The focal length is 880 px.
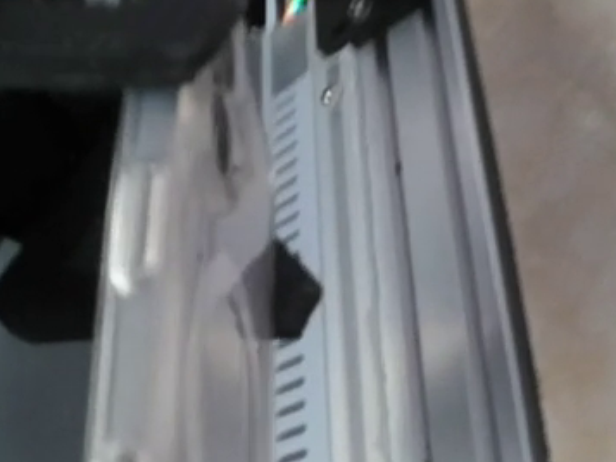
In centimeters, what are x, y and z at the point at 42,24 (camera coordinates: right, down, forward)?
(-3.8, -2.9, 12.1)

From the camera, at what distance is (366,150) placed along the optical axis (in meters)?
0.407

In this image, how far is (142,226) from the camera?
0.374 ft

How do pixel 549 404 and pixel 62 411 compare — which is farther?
pixel 62 411

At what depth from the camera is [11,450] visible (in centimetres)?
54.9

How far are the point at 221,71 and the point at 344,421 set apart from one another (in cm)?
24.2

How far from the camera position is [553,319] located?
0.303 meters

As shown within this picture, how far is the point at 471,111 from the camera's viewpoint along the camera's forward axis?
1.216 ft

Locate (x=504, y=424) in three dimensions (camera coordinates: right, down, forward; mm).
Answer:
(68, 68, 299)

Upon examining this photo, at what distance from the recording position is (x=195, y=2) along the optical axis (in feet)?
0.397

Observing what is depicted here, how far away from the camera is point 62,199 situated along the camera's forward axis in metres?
0.221

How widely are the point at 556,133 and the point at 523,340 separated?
84 millimetres

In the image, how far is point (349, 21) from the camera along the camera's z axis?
0.441m

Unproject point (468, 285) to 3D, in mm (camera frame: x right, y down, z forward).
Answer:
(62, 21, 336)

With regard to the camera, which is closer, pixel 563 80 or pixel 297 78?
pixel 563 80

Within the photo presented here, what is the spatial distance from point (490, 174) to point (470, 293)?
5.1 cm

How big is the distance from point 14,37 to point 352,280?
270 millimetres

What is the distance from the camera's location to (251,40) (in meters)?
0.522

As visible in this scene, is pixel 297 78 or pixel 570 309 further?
pixel 297 78

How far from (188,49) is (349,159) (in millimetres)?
298

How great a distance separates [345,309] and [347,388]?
1.43 inches

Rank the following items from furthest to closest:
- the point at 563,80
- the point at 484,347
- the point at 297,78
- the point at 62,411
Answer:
1. the point at 62,411
2. the point at 297,78
3. the point at 563,80
4. the point at 484,347

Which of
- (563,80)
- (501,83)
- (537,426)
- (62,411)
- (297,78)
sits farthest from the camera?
(62,411)
